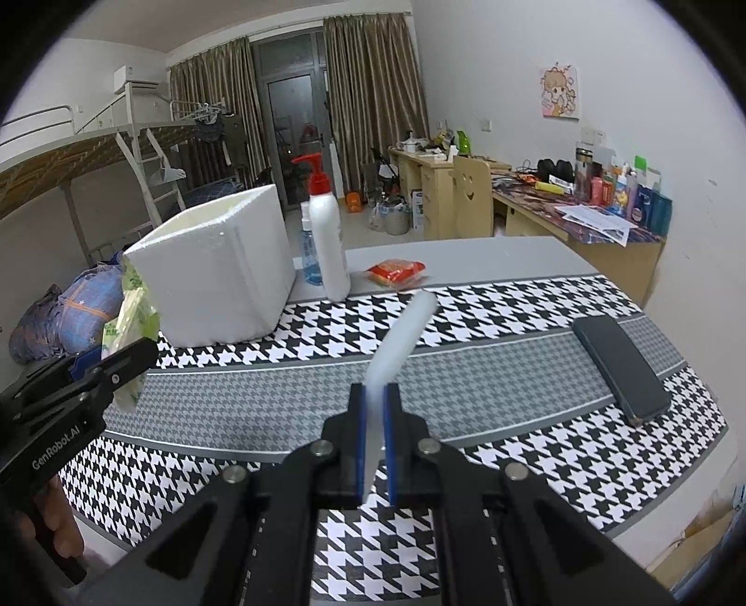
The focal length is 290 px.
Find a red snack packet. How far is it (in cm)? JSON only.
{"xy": [396, 272], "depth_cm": 39.9}
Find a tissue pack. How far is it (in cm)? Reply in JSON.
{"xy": [133, 317], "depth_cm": 12.8}
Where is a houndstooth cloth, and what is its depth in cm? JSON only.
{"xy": [462, 373], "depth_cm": 27.2}
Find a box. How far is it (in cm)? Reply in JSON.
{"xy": [219, 270], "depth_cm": 27.3}
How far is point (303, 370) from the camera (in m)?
0.297
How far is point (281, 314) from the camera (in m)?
0.385
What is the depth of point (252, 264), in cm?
29.5
